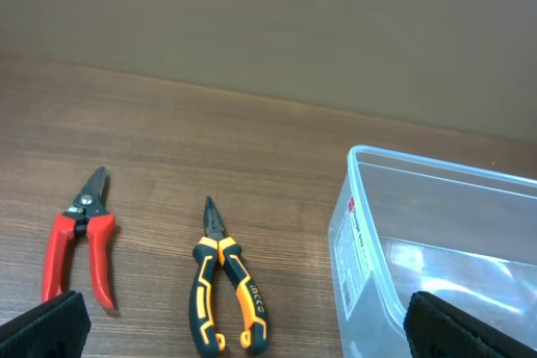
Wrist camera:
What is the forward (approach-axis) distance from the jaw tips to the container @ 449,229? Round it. 22 cm
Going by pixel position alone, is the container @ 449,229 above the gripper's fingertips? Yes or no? yes
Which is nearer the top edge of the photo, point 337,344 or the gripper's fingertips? the gripper's fingertips
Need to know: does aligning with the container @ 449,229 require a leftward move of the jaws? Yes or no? no
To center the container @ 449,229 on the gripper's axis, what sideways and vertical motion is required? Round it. right by 21 cm; down by 12 cm
